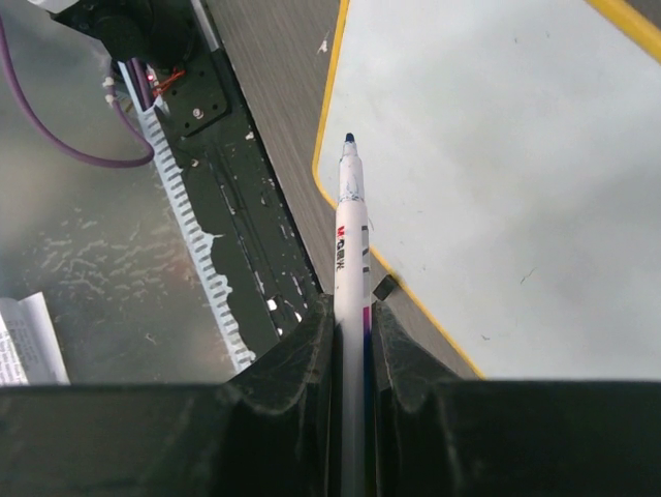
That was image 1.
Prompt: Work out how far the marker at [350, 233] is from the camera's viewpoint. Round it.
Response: approx. 13 cm

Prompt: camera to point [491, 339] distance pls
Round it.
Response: approx. 36 cm

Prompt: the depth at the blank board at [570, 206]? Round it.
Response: approx. 23 cm

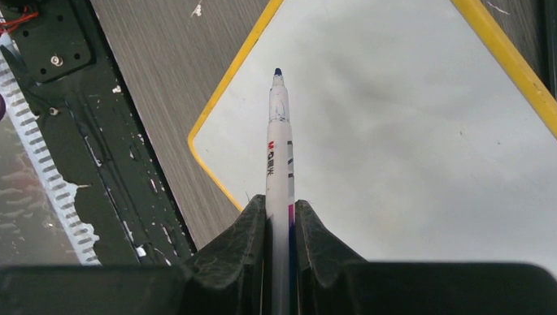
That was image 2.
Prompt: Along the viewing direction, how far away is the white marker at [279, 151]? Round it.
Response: approx. 13 cm

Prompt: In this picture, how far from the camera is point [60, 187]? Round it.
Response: approx. 39 cm

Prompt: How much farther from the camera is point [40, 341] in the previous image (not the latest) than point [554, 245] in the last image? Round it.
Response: 42 cm

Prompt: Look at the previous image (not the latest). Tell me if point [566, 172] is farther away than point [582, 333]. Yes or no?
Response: no

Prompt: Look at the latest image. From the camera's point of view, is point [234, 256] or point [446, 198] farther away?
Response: point [446, 198]

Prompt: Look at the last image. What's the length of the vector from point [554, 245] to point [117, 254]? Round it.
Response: approx. 40 cm

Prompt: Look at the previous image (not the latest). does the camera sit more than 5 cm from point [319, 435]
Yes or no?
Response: yes

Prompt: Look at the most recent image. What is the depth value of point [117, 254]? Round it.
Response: approx. 39 cm

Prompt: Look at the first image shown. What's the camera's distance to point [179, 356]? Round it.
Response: approx. 52 cm

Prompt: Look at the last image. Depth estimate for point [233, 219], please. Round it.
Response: approx. 38 cm

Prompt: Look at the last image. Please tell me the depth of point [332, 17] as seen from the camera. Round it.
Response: approx. 16 cm

